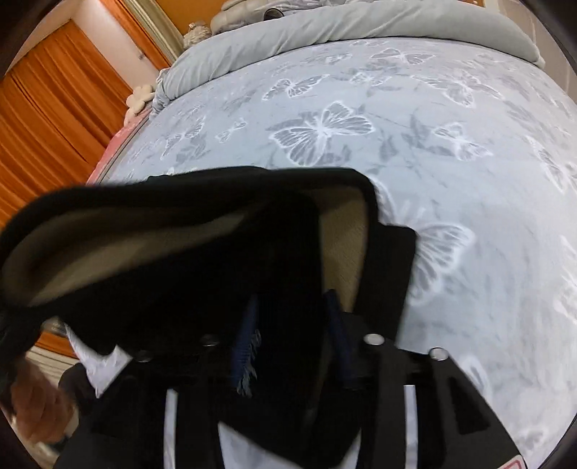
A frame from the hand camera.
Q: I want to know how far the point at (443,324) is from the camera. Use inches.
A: 4.7 in
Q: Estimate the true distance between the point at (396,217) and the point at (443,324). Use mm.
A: 94 mm
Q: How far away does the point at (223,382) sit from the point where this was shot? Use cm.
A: 5.7 cm
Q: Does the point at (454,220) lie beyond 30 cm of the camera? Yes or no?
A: no
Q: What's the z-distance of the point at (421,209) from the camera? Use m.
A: 0.164 m
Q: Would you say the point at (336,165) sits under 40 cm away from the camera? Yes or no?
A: yes
